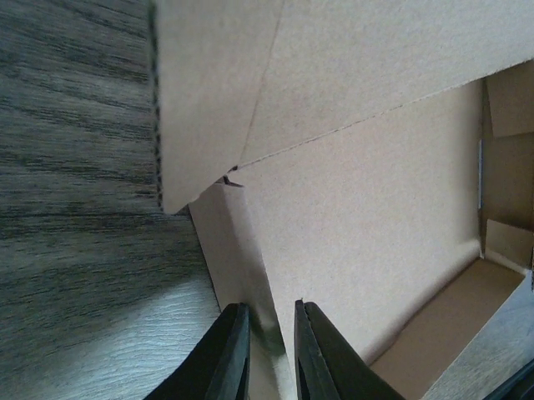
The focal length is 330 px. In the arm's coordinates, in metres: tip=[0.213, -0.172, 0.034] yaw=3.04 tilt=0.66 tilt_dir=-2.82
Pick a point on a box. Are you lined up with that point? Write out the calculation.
Box: pixel (386, 182)
Going straight down, the gripper lands at: (272, 321)
Error right in the image ≈ 0.086 m
Error up in the image ≈ 0.032 m
Image right, in the arm's axes = (cos(yaw), sin(yaw)) = (cos(3.04), sin(3.04)) = (-0.995, 0.101)
Image up, in the arm's axes = (-sin(yaw), cos(yaw)) = (-0.101, -0.995)
Move = error right · image right + error up · image up = 0.086 · (-0.995, 0.101) + 0.032 · (-0.101, -0.995) = (-0.089, -0.023) m
Target = tip + move = (0.213, -0.172) + (-0.089, -0.023) = (0.124, -0.195) m
Distance to move = √((-0.089)² + (-0.023)²) = 0.092 m
Lined up (within 0.02 m)? 0.092 ≥ 0.02, so no
